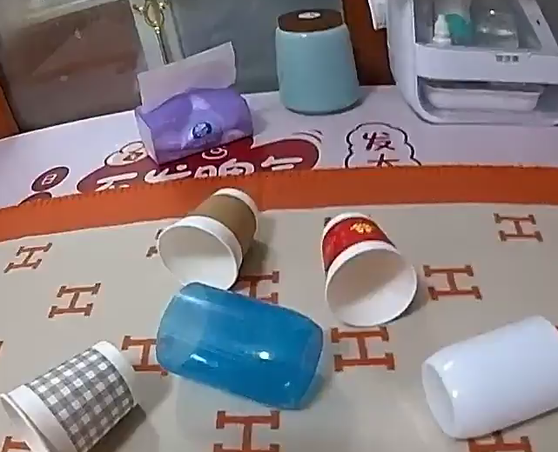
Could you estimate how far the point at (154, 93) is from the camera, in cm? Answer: 64.4 cm
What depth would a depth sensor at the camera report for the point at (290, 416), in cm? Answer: 35.2 cm
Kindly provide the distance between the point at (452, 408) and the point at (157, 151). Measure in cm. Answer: 48.7 cm
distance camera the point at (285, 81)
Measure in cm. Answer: 73.7 cm
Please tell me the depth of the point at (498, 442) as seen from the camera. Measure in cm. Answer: 31.6 cm
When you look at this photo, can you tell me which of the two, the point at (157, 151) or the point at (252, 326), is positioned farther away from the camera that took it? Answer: The point at (157, 151)
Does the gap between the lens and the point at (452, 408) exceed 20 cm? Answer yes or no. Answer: Yes
